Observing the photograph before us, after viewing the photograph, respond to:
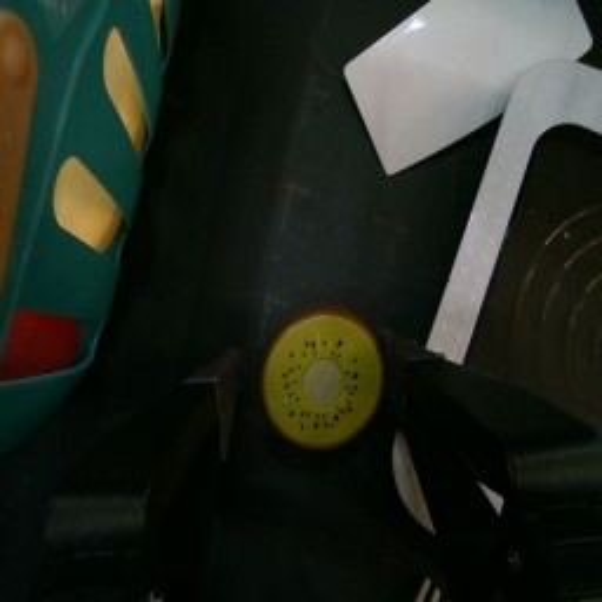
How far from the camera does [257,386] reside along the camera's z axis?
16.1cm

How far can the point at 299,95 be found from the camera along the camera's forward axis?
16.9cm

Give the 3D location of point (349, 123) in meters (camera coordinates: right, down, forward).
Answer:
(0.022, -0.062, 0.168)

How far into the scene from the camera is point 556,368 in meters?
0.150

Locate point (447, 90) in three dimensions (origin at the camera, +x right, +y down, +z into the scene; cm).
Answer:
(6.6, -7.2, 16.6)

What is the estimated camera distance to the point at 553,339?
0.150 m

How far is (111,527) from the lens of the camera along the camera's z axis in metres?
0.068

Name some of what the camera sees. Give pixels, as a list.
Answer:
- kiwi slice [318,379]
- green basket [71,215]

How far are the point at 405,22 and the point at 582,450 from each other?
0.153m

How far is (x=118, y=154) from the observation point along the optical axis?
4.86 inches

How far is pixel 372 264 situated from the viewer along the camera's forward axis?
0.164 meters

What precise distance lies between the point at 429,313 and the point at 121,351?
137 mm

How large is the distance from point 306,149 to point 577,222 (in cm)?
11.7

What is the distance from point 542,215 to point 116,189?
0.548 ft

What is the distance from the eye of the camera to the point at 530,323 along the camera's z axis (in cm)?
15.1
